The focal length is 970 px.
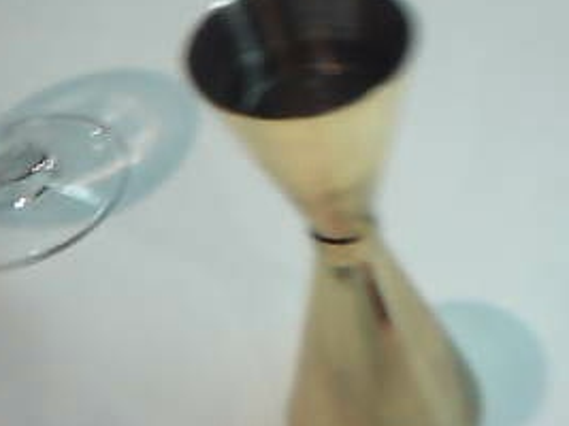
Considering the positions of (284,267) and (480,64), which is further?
(480,64)

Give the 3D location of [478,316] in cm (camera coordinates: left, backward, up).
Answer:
(-5.5, -27.7, -3.0)

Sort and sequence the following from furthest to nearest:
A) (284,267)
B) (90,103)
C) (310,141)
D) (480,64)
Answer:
(90,103), (480,64), (284,267), (310,141)

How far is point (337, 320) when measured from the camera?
8.78 inches

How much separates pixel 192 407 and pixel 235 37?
12.5 cm

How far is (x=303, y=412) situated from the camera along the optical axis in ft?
0.81

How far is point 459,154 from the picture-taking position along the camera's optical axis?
325 millimetres

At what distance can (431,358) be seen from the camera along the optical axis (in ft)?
0.79

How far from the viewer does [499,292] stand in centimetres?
28.1

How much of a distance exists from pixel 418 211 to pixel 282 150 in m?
0.14

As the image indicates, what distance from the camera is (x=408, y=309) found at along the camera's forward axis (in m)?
0.23

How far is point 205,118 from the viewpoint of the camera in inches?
14.26

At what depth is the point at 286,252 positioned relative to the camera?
308mm

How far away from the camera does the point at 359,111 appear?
0.17 m

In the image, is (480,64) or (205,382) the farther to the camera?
(480,64)

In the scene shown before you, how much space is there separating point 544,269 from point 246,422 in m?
0.10

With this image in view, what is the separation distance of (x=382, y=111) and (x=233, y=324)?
136mm

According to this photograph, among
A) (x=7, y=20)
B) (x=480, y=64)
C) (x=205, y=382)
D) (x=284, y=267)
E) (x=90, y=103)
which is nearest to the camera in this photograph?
(x=205, y=382)

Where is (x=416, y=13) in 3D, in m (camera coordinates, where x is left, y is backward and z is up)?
(-0.053, -0.385, 0.081)

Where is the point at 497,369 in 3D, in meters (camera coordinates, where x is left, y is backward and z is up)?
(-0.058, -0.264, -0.042)

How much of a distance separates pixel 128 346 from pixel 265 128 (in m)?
0.14

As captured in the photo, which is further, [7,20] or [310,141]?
[7,20]

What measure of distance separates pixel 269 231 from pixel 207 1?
14.5 cm
